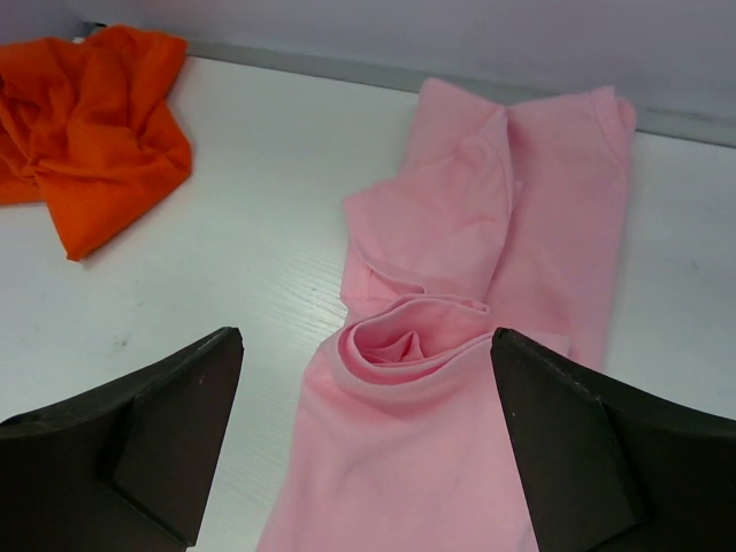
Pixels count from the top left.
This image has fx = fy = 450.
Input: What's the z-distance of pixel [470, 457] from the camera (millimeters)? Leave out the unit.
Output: 250
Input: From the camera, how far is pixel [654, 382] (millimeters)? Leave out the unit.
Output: 264
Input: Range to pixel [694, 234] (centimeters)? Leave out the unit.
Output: 28.8
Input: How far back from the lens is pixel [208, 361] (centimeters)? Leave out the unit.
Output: 12.0
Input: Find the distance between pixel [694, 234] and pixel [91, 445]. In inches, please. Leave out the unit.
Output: 13.4
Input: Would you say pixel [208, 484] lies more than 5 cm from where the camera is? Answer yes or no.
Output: Yes
